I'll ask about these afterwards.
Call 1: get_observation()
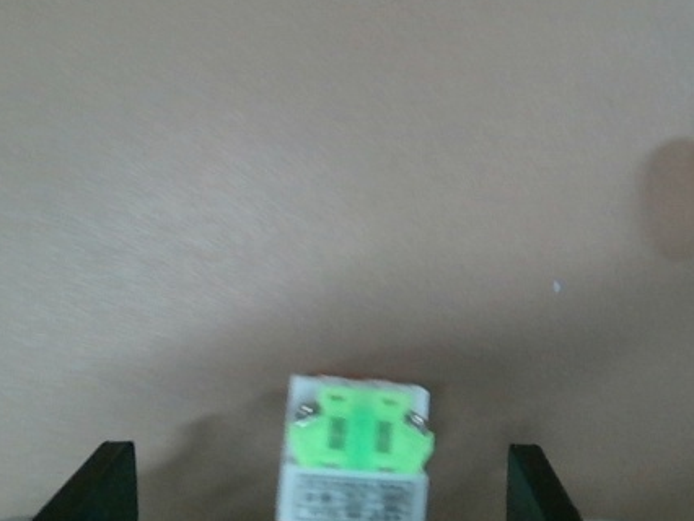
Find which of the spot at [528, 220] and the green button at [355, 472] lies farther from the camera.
The spot at [528, 220]
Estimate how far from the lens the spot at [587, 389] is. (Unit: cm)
19.2 cm
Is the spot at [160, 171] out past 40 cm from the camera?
No
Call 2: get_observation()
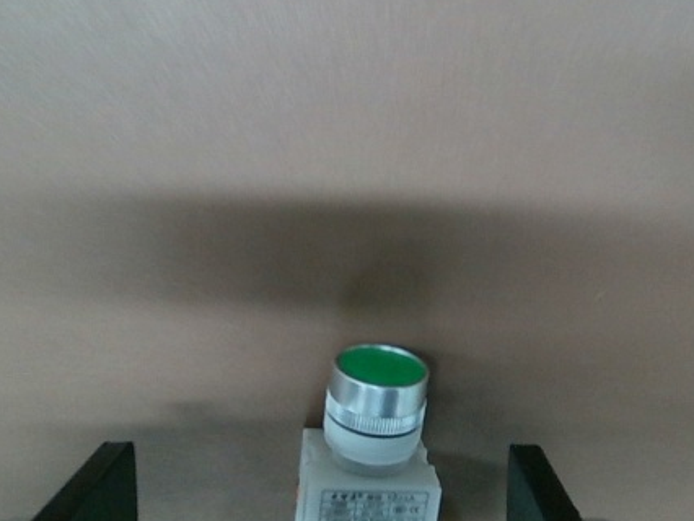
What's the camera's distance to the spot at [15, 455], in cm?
18.5 cm
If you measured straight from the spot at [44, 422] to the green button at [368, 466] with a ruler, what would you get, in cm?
9.3 cm
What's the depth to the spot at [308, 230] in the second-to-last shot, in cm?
18.7 cm
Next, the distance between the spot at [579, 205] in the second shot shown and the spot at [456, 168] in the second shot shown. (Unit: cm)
4.0 cm
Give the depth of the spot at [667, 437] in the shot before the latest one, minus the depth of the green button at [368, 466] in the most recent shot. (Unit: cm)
2.6 cm
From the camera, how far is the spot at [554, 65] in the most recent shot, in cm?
17.2 cm
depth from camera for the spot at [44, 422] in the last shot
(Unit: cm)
18.3 cm
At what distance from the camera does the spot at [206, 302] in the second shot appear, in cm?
18.0 cm
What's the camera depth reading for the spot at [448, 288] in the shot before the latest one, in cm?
18.9 cm
